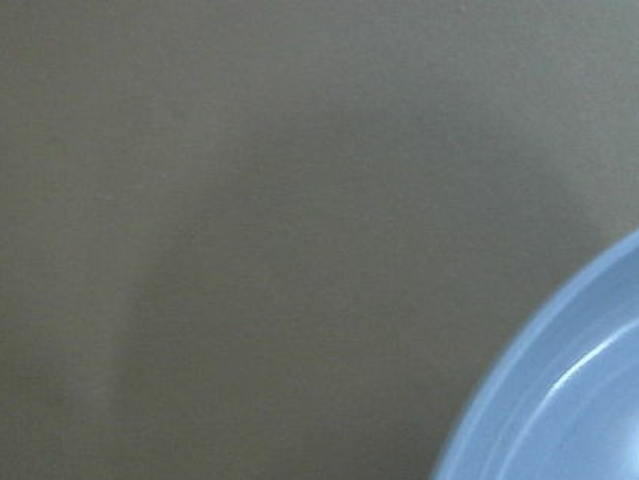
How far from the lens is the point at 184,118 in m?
0.207

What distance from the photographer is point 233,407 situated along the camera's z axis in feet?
0.683

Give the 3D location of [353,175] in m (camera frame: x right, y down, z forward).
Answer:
(0.011, -0.020, 0.225)

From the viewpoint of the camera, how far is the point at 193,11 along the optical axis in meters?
0.210

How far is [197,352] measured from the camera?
0.674ft

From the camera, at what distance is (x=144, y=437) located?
0.199 m

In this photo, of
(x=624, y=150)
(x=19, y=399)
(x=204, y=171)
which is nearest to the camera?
(x=19, y=399)

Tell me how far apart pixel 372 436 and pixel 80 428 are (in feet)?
0.288

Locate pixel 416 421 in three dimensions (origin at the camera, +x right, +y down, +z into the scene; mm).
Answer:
(32, 59, 229)

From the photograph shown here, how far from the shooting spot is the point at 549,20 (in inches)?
10.04

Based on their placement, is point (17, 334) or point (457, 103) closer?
point (17, 334)

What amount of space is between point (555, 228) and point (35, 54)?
176 mm

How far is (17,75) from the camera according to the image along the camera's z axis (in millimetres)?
193

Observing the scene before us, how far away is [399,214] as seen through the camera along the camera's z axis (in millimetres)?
231

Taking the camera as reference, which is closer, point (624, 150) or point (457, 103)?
point (457, 103)

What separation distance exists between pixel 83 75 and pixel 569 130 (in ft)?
0.541

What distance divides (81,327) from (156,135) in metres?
0.057

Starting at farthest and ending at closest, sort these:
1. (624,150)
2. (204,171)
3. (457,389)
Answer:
(624,150) > (457,389) > (204,171)

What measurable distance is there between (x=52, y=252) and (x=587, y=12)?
0.202 meters

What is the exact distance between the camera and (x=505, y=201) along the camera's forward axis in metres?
0.245

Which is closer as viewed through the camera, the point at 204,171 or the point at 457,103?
the point at 204,171

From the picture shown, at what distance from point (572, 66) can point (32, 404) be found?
210 mm

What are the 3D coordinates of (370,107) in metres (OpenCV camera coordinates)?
(0.016, -0.042, 0.229)
